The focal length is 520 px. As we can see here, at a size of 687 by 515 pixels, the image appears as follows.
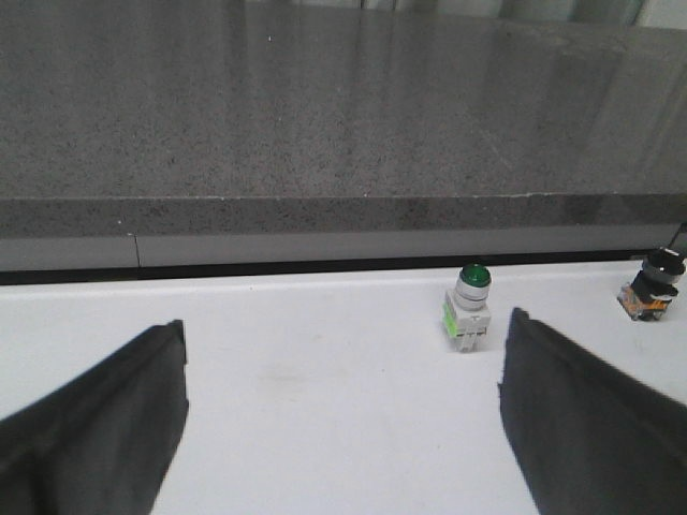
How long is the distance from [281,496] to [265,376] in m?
0.099

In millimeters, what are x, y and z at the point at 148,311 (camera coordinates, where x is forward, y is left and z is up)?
(474, 175, -70)

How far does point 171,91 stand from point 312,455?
446 mm

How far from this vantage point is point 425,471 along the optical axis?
37.9 centimetres

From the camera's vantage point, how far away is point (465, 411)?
423 millimetres

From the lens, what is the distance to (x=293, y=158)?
0.530 meters

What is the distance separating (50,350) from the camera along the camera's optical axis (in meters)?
0.430

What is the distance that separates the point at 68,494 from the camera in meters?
0.069

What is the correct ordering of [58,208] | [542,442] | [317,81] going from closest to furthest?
[542,442]
[58,208]
[317,81]

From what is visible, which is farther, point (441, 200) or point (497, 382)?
point (441, 200)

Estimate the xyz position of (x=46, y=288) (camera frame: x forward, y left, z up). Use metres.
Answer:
(0.483, 0.271, -0.049)

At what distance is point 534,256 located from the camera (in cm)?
58.5

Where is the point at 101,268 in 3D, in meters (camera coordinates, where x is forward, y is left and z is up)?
(0.504, 0.231, -0.033)

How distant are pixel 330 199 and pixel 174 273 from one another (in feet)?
0.569

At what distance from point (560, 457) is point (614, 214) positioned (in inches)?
20.53

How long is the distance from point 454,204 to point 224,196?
215 mm

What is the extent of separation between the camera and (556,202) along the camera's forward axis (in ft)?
1.720

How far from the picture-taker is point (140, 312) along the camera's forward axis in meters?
0.471

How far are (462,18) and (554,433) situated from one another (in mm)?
1079

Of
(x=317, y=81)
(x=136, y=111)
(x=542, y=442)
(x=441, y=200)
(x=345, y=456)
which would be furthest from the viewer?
(x=317, y=81)

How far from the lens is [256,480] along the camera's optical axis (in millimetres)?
362

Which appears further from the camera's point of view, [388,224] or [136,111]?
[136,111]
